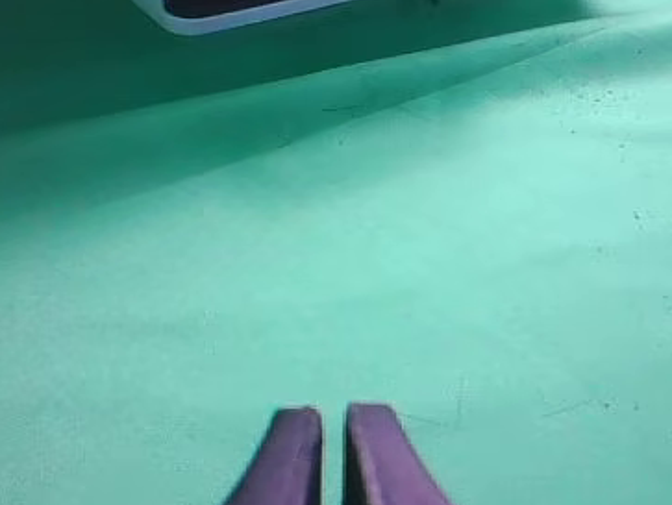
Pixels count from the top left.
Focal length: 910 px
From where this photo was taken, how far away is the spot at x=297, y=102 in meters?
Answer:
0.536
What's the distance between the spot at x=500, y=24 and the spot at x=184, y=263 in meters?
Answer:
0.332
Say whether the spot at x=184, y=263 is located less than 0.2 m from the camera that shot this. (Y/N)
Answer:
N
